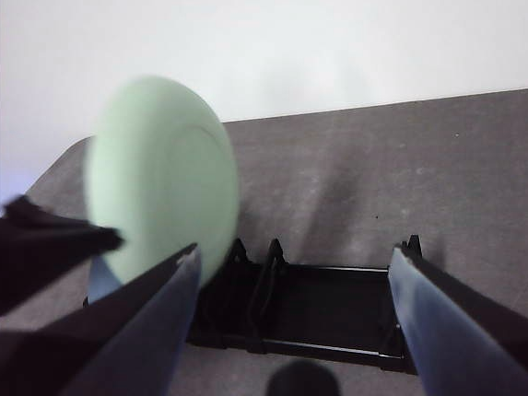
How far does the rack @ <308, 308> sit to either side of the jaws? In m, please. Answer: Right by 0.015 m.
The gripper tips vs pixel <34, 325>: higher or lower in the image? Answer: Higher.
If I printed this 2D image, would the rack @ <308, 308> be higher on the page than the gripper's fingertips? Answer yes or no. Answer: No.
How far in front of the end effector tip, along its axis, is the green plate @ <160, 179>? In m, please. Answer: Around 0.212 m.
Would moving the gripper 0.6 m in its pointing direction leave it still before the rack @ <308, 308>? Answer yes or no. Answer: No.
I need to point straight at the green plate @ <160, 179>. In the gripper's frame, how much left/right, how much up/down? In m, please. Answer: Left by 0.115 m and down by 0.060 m.
